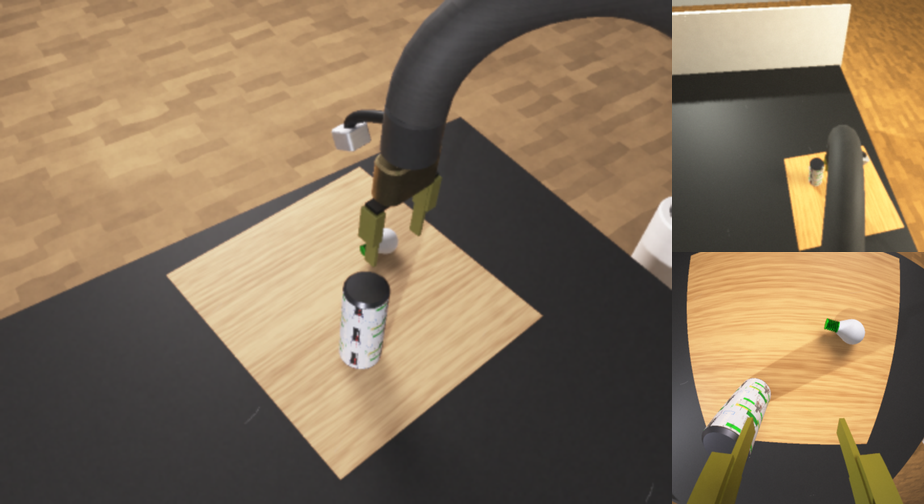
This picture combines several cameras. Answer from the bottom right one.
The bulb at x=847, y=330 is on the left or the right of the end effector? My answer: right.
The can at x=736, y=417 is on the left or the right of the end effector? My answer: left.
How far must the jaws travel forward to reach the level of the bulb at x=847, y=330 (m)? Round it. Approximately 0.09 m.
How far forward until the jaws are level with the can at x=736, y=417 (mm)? 15 mm from the fingertips.
